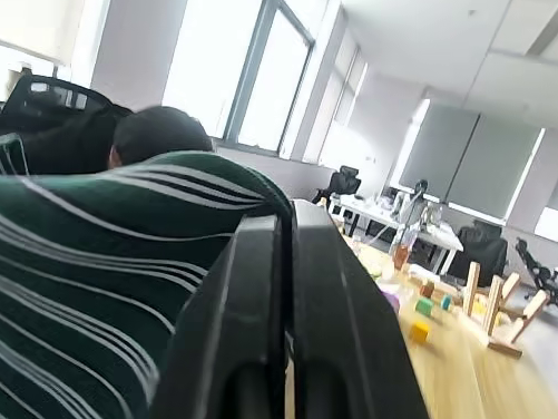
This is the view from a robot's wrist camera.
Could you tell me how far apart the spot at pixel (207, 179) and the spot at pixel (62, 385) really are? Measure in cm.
8.7 centimetres
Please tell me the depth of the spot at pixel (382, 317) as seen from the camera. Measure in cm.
6.3 centimetres
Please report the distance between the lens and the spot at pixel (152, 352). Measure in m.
0.111 metres
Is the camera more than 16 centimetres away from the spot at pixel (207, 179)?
nope
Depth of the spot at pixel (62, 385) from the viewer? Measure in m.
0.117 metres
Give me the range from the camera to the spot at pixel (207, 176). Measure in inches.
4.2 inches
